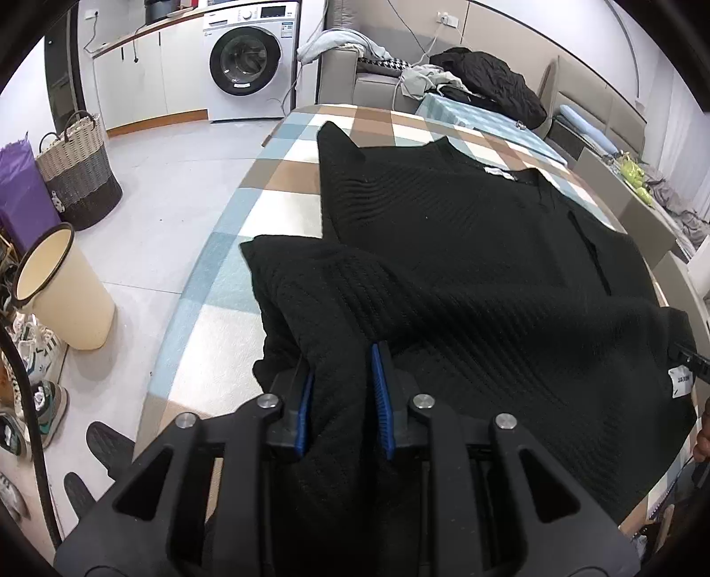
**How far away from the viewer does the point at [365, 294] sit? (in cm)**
The point at [365, 294] sits about 14.7 cm away.

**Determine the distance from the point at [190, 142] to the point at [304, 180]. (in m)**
~1.814 m

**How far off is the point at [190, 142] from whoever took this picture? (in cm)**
Roughly 147.8 cm from the viewpoint.

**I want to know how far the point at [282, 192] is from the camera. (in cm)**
About 22.6 cm from the camera.

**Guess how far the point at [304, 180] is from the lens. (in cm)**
Its depth is about 24.3 cm.

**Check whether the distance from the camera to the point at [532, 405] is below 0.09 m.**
no

